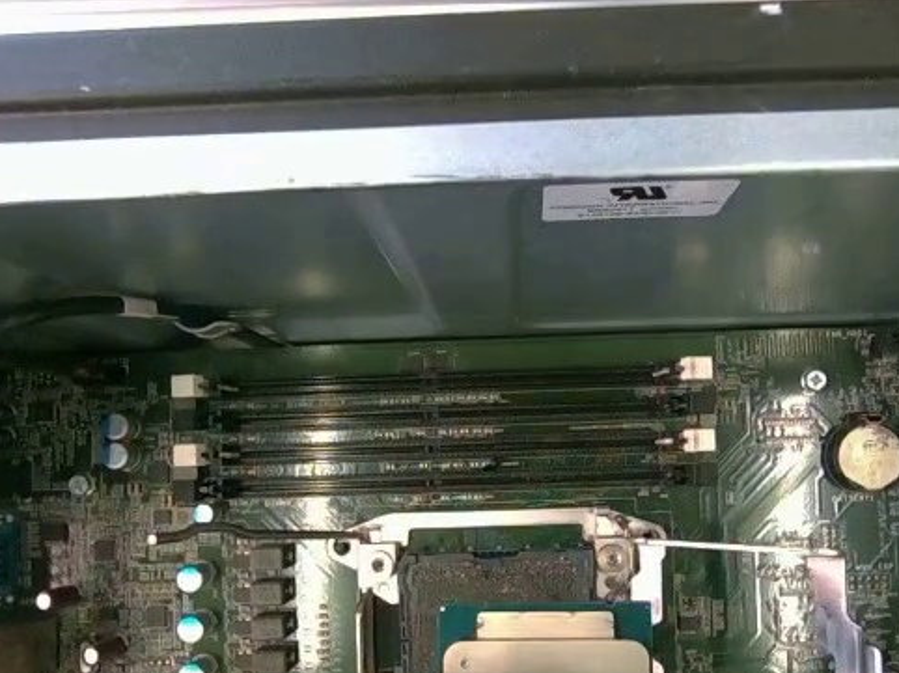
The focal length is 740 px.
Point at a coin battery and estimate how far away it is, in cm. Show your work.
Location: (868, 452)
Edge pixels: (863, 412), (863, 493)
Apparent size = 493 - 412 = 81 px
Real size ~ 2.4 cm
Depth = focal length * real size / apparent size = 740 * 2.4 / 81 = 21.9 cm
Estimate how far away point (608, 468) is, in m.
0.225
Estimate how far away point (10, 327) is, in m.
0.177
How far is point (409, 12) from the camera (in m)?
0.080
